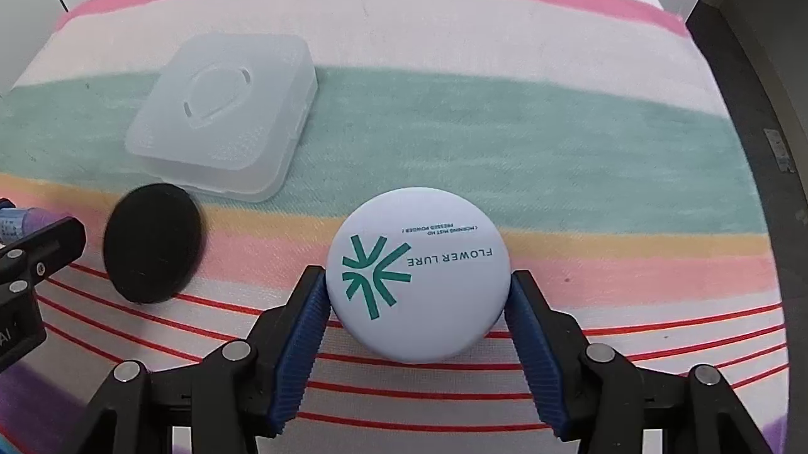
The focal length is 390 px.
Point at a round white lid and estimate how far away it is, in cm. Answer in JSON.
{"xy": [417, 270], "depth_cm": 10.8}
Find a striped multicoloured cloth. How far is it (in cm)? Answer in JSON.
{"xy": [571, 110], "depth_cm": 18.8}
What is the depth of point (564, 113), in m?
0.187
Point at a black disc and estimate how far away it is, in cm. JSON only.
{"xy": [155, 227], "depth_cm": 13.8}
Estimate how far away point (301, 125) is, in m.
0.171
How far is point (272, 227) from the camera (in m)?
0.152
